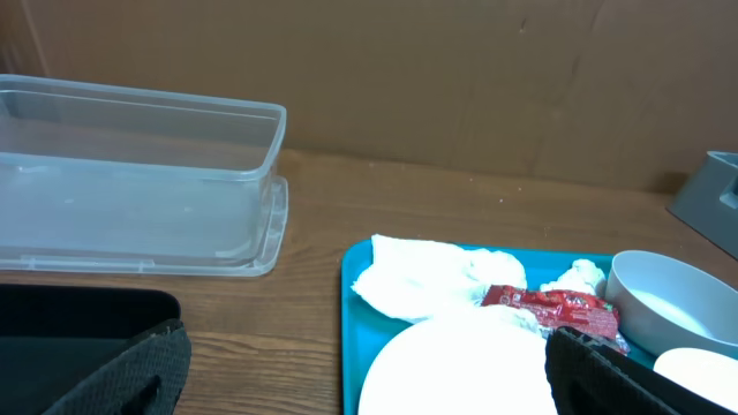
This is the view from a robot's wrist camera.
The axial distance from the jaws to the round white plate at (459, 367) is 12.7 cm.
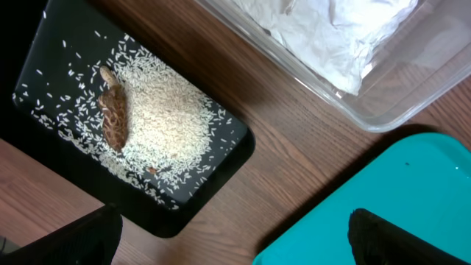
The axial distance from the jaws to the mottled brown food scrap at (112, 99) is 17.0 cm.
